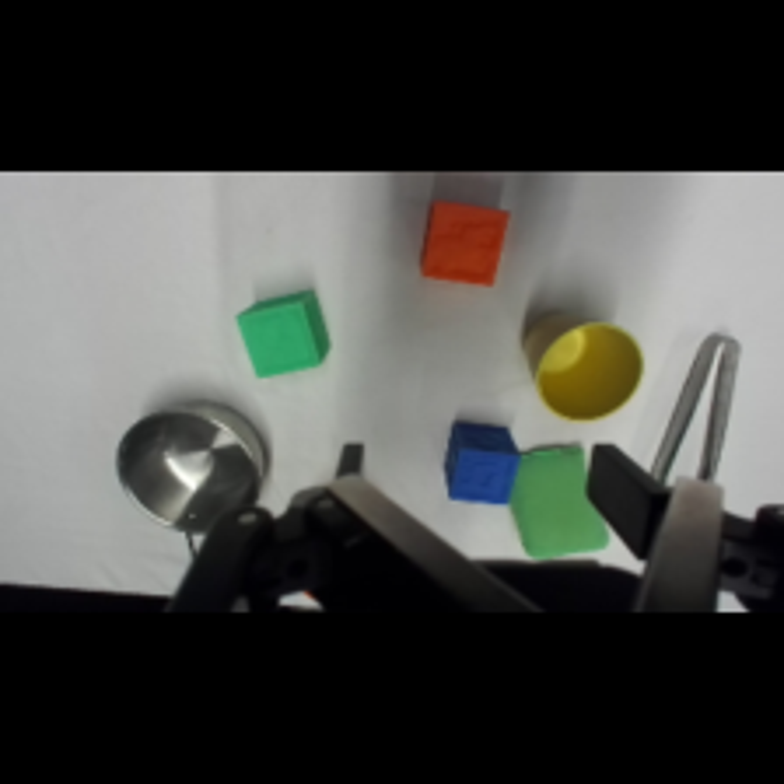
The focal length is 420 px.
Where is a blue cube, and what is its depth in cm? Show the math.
Position in the image: (484, 460)
Opposite edges: (477, 503), (487, 430)
Size in the image = √((487 - 477)² + (503 - 430)²) = 74 px
Actual size ≈ 7.0 cm
Distance = focal length × actual size / size in the image = 420 × 7.0 / 74 = 39.7 cm
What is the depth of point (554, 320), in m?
0.362
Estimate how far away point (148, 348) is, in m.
0.403
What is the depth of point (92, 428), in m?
0.436
